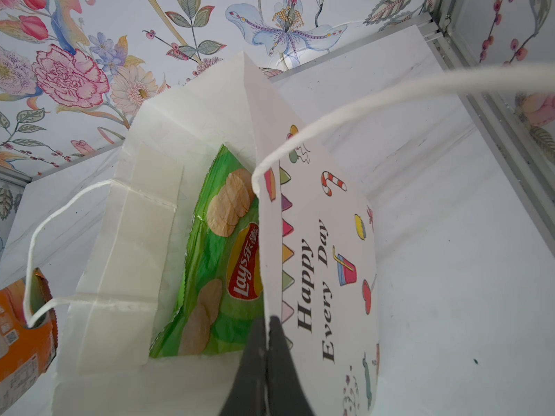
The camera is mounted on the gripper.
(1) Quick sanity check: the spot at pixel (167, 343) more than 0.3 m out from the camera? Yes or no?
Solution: no
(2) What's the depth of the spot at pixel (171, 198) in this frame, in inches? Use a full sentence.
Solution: From the viewpoint of this photo, the spot at pixel (171, 198) is 7.8 in away.
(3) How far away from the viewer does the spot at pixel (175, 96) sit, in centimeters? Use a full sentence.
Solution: Along the camera's viewing axis, the spot at pixel (175, 96) is 16.9 cm out.
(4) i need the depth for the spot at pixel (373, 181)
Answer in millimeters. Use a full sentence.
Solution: The estimated depth of the spot at pixel (373, 181) from the camera is 370 mm.
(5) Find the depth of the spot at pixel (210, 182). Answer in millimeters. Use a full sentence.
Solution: The distance between the lens and the spot at pixel (210, 182) is 211 mm.
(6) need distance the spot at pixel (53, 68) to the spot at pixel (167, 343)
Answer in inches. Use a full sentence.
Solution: Going straight from the spot at pixel (53, 68) to the spot at pixel (167, 343) covers 23.3 in.
